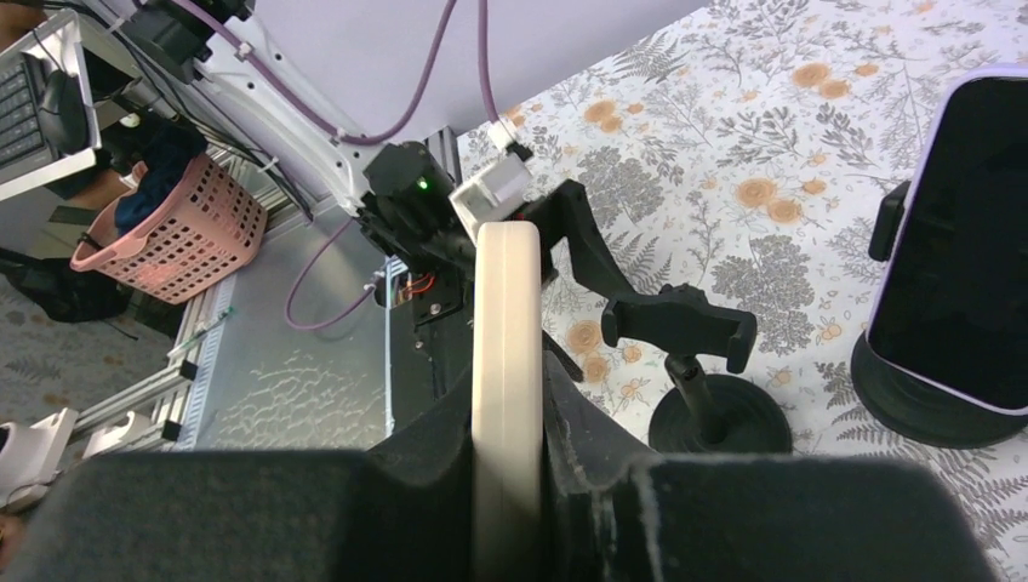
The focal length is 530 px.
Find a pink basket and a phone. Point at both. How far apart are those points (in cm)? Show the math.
Pink basket: pixel (194, 241), depth ≈ 88.7 cm
Phone: pixel (947, 330), depth ≈ 25.0 cm
Gap in the image plane ≈ 76.9 cm
Depth gap = 88.7 - 25.0 = 63.7 cm
Straight-line distance = √(gap in the image plane² + depth gap²) = √(76.9² + 63.7²) = 99.9 cm
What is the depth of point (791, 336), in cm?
45.8
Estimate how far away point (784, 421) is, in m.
0.41
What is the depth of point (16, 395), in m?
1.72
